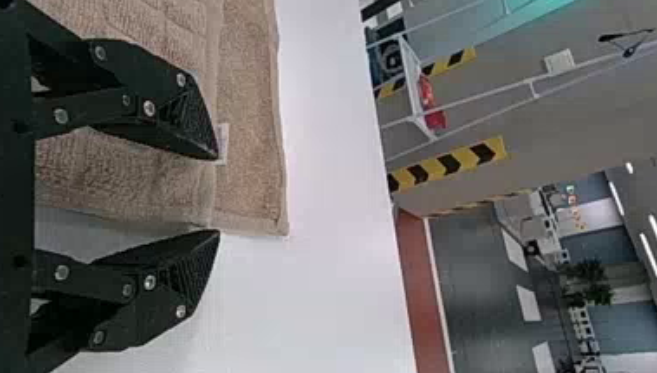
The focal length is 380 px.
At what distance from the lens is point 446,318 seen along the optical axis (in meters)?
2.779

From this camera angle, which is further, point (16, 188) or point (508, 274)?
point (508, 274)

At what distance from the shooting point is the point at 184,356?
18.1cm

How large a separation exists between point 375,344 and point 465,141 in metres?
1.927

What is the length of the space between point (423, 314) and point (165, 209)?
2541 mm

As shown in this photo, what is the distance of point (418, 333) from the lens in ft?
7.635

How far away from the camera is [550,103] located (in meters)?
1.841

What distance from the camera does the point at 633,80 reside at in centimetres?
164.6

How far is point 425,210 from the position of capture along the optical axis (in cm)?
271.4

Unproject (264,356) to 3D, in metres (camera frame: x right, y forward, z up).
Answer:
(-0.037, 0.219, -0.099)

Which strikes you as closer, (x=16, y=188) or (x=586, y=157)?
(x=16, y=188)

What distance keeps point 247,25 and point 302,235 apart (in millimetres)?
167

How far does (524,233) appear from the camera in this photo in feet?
23.173

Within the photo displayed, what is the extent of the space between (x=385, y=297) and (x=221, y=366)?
193mm

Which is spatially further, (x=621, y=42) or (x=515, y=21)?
(x=515, y=21)

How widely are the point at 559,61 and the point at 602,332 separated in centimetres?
1241.5

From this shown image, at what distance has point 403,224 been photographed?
2.621 m

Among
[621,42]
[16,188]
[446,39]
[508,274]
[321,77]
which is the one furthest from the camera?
[508,274]

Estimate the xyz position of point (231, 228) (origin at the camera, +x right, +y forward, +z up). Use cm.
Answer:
(-5.7, 22.4, -2.5)

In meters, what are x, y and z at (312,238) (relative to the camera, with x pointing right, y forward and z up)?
(-0.012, 0.290, -0.040)

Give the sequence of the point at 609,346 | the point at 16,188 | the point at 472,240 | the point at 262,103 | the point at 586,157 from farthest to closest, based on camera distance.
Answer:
the point at 609,346, the point at 472,240, the point at 586,157, the point at 262,103, the point at 16,188

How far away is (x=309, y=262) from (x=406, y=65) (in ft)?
6.370

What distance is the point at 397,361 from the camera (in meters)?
0.336
